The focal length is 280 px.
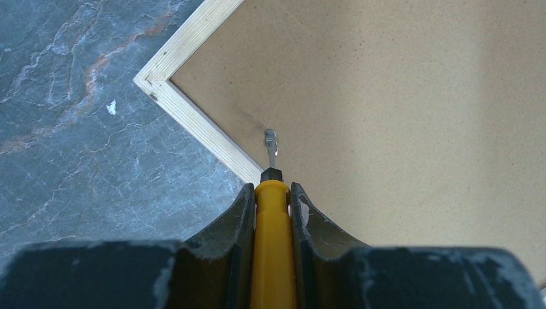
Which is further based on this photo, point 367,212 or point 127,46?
point 367,212

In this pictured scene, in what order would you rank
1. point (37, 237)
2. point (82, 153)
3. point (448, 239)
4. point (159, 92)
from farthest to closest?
point (448, 239) → point (37, 237) → point (82, 153) → point (159, 92)

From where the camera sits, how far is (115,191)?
8.81 inches

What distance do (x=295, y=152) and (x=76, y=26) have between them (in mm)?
171

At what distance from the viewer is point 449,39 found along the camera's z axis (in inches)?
7.79

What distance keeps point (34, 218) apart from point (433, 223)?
0.342 meters

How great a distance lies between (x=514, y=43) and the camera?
203 millimetres

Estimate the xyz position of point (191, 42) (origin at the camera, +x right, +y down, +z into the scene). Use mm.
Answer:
(-54, -71, 174)

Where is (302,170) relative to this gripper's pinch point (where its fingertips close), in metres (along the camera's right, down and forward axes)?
(0.022, -0.007, 0.073)

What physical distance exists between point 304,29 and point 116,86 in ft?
0.451

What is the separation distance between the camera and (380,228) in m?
0.249

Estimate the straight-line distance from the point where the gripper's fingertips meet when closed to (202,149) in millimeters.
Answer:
93

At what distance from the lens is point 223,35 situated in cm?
18.3

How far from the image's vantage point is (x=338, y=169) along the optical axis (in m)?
0.225

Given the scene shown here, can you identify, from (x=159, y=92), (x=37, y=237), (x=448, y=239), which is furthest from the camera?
(x=448, y=239)

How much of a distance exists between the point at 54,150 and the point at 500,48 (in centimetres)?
34.1

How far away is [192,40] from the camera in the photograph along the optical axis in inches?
6.82

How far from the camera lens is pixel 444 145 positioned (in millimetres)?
226

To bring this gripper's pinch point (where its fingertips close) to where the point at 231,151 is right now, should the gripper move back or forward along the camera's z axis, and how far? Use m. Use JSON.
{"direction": "forward", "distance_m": 0.052}

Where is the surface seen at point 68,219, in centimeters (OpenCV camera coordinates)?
(-17.3, 5.3, 22.8)

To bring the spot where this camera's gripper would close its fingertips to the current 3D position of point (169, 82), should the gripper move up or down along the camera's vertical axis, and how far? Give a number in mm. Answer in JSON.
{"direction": "up", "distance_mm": 67}

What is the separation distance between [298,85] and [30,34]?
180mm

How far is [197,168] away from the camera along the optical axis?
22.4 cm

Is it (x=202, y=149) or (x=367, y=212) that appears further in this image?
(x=367, y=212)

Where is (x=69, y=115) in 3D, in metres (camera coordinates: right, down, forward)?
(-0.151, -0.029, 0.200)

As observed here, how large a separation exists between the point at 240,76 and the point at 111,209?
154 mm

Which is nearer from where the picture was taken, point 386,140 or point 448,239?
point 386,140
